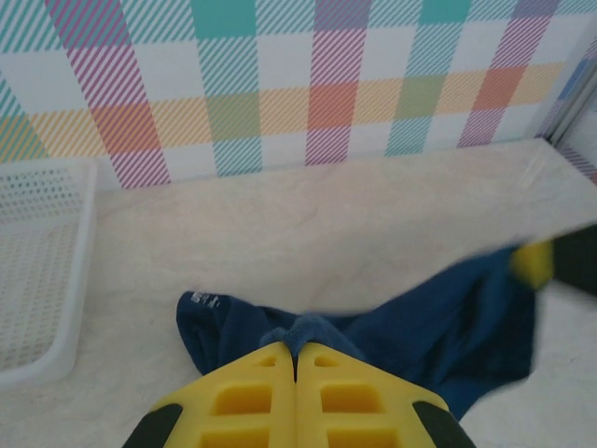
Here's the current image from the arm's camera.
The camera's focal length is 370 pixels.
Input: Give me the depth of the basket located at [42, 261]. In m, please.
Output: 0.555 meters.
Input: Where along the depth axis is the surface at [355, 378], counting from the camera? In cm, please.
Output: 7.2 centimeters.
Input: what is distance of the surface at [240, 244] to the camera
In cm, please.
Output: 59.5 centimeters.
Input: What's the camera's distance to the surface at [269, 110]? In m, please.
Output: 0.631 meters.
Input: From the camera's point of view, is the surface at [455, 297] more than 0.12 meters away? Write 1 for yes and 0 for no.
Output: 1
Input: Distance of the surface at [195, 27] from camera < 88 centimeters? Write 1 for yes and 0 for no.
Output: 1
